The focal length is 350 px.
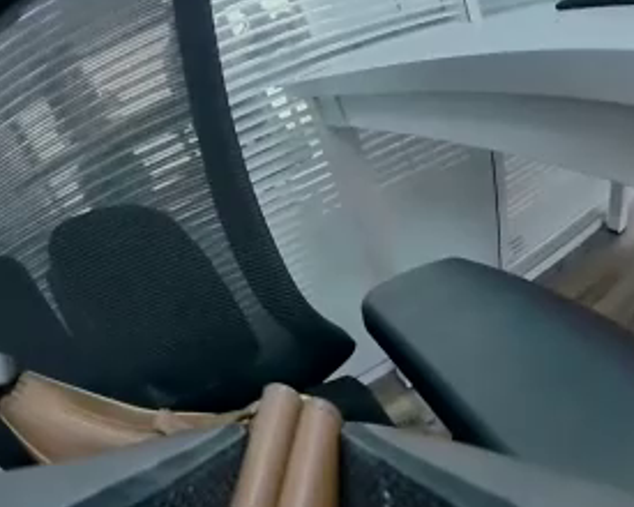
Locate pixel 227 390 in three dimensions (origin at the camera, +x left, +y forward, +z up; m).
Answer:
(0.094, 0.349, -0.147)

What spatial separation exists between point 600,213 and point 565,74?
1.282m

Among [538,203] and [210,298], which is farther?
[538,203]

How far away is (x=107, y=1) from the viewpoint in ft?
0.824

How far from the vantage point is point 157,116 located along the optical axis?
289 mm

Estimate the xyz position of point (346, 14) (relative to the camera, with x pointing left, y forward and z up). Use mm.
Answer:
(-58, 534, 414)

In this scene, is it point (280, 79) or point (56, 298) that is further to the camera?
point (280, 79)

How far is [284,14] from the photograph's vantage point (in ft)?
1.643

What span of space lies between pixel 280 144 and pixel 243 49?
168 millimetres

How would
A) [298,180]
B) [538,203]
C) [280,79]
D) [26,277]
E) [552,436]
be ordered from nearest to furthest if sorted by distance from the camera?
[552,436] < [26,277] < [280,79] < [298,180] < [538,203]

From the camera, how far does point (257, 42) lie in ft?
1.652

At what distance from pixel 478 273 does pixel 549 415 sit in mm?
94

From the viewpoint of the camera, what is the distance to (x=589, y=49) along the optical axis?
12.1 centimetres

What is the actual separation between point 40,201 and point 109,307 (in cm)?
12.8

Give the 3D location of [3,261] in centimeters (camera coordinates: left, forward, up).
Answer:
(32.3, 28.0, -1.0)

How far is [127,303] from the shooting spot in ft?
1.002

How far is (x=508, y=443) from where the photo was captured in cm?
11.5

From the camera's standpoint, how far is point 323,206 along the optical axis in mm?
642

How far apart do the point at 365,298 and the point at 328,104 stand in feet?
1.089

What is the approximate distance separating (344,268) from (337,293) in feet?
0.192

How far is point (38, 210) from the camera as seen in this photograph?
281 millimetres

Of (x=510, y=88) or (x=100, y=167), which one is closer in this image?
(x=510, y=88)

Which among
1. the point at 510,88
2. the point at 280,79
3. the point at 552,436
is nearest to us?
the point at 552,436
